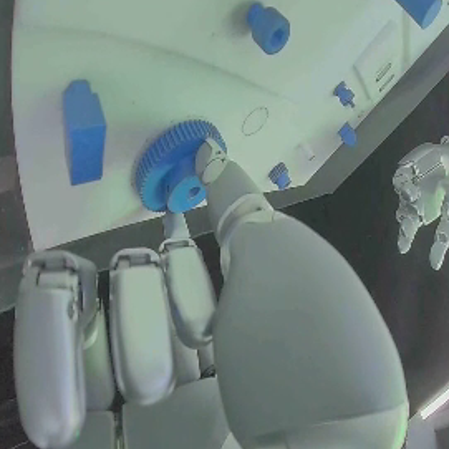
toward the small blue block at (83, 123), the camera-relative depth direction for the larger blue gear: closer
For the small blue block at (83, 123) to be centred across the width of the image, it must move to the right.
